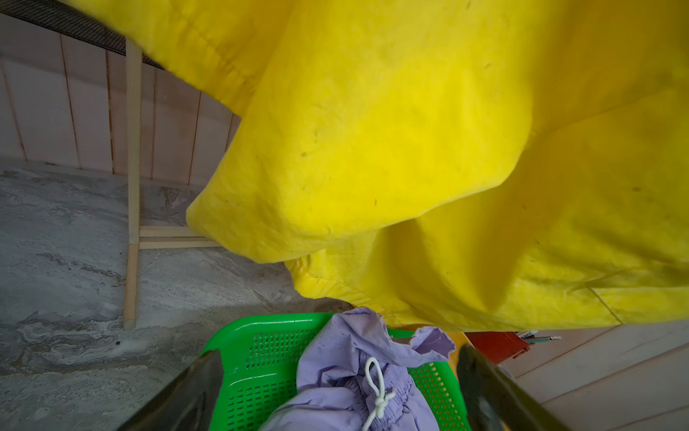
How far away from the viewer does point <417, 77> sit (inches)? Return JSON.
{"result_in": 3.4}

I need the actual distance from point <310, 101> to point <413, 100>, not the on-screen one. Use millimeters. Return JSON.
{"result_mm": 39}

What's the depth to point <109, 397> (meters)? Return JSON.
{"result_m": 0.268}

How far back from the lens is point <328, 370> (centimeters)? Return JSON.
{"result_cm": 34.7}

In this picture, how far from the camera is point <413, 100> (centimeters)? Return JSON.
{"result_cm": 9.0}

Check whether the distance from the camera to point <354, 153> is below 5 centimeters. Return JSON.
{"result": false}

